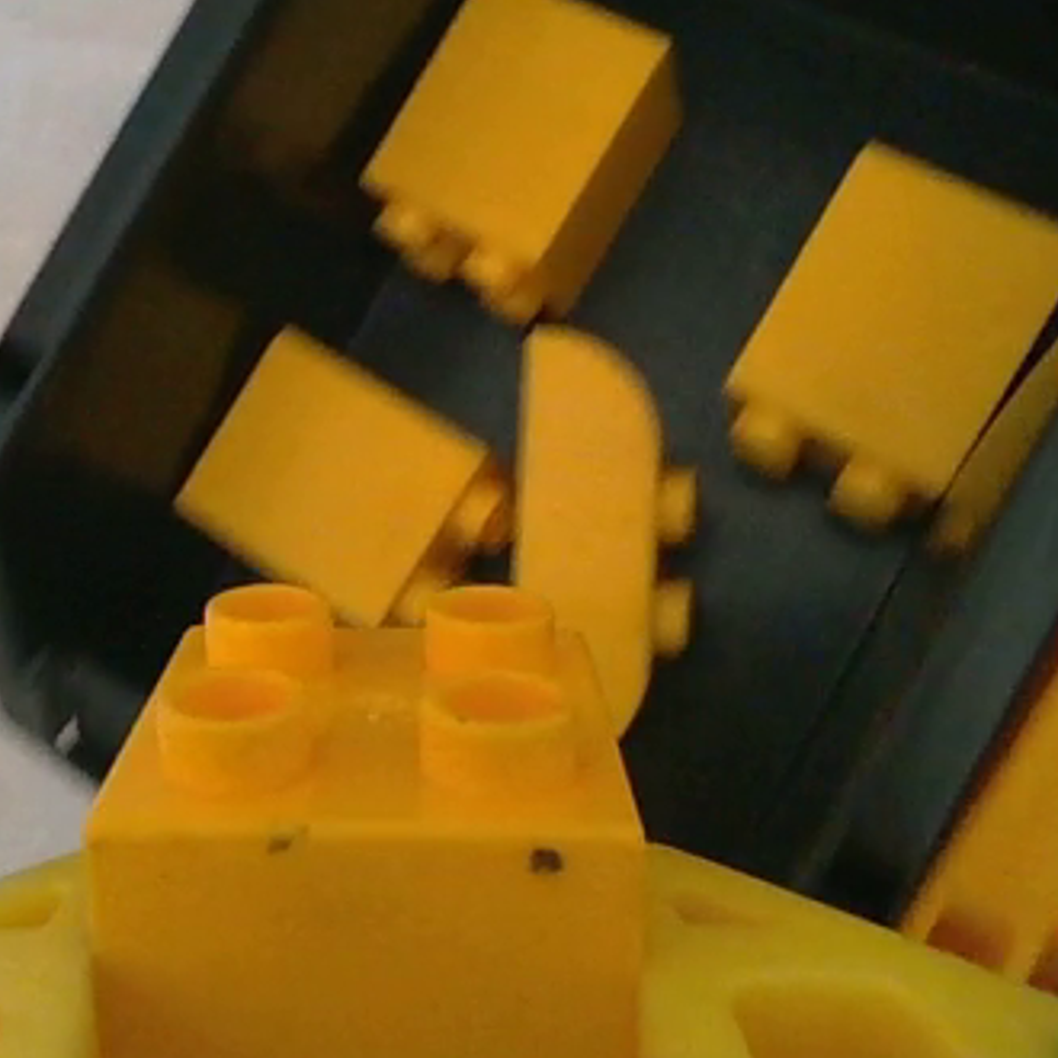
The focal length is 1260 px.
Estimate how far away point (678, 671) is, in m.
0.20
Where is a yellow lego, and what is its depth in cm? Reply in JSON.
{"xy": [524, 149], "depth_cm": 18.8}
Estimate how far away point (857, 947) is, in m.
0.07
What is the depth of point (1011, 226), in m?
0.17
